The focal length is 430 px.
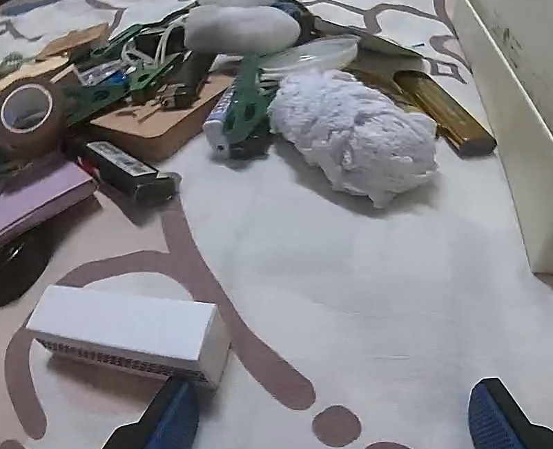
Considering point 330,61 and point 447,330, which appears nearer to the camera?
point 447,330

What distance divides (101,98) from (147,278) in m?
0.14

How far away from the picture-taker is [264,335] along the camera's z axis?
0.13 metres

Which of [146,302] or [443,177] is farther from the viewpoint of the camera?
[443,177]

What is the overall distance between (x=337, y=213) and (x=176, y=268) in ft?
0.22

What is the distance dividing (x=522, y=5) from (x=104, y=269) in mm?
222

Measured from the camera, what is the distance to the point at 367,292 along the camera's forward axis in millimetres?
140

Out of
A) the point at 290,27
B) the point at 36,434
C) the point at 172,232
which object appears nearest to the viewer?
the point at 36,434

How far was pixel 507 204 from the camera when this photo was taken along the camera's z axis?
0.17m

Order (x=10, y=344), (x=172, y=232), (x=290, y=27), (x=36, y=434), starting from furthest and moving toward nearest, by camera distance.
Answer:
(x=290, y=27) → (x=172, y=232) → (x=10, y=344) → (x=36, y=434)

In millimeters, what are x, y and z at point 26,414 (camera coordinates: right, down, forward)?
(-86, 59, 114)

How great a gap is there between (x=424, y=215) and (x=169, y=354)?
11.3cm

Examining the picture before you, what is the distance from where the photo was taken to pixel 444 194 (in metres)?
0.17

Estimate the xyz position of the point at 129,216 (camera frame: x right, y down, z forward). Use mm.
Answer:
(-66, -5, 185)

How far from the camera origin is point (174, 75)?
25.0 cm

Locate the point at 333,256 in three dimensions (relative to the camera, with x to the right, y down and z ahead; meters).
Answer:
(0.020, 0.011, 0.153)

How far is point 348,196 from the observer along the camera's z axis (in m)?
0.18

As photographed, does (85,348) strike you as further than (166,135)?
No

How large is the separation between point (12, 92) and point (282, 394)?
20.1 centimetres

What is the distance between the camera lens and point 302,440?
4.13 inches

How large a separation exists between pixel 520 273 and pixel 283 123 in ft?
0.39

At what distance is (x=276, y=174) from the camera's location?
0.19 metres

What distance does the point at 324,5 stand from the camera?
14.28 inches
